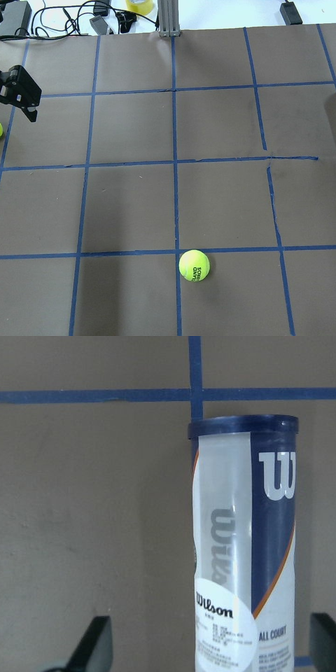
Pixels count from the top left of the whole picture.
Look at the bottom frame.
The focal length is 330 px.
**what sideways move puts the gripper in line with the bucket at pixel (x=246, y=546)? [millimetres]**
27 mm right

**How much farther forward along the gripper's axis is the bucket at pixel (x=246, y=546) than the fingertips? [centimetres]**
5.0 cm

